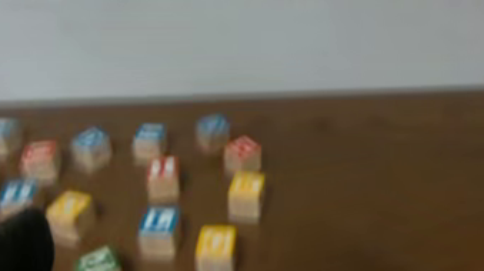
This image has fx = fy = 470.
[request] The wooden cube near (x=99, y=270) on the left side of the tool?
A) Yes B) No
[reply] A)
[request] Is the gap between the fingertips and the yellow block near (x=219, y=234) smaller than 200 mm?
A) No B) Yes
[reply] A)
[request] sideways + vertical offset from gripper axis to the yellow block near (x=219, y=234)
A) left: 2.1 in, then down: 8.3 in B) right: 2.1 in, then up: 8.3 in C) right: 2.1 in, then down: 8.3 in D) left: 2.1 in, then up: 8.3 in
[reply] A)
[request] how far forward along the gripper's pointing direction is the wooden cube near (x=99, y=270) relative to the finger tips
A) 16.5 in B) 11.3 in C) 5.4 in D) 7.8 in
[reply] D)
